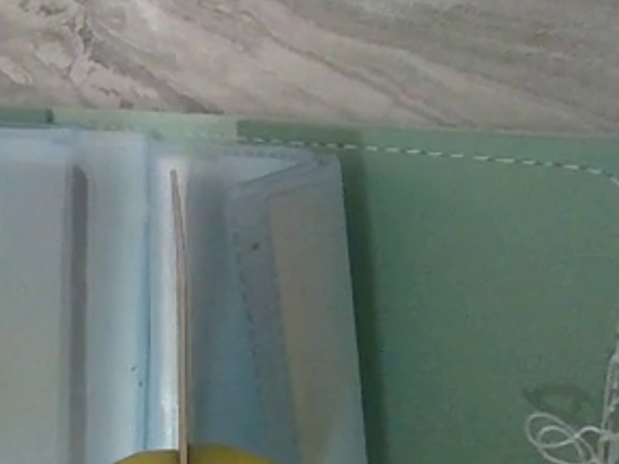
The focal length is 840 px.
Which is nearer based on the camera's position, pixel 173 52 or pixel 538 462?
pixel 538 462

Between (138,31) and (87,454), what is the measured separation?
7.4cm

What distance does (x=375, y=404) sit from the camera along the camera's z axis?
122mm

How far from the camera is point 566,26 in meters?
0.11

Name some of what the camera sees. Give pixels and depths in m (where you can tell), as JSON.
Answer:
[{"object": "thin leaf", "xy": [183, 346]}, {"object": "holder", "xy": [495, 303], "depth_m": 0.112}]

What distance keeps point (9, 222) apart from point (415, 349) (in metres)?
0.08

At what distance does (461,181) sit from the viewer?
0.11 m

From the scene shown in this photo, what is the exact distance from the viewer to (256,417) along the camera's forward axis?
0.11m

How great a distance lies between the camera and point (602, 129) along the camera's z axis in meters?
0.11

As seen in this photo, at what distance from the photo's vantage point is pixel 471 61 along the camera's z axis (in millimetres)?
113

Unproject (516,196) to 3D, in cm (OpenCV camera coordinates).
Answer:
(2.5, -0.5, 11.0)

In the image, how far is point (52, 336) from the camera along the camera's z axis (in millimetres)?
145

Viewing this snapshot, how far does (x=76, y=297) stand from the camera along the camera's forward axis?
14.1 cm

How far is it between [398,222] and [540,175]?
0.02 meters

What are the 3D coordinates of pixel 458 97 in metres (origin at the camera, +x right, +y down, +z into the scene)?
(0.019, -0.018, 0.114)

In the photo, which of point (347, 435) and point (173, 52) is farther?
point (173, 52)

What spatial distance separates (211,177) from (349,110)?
2.6cm
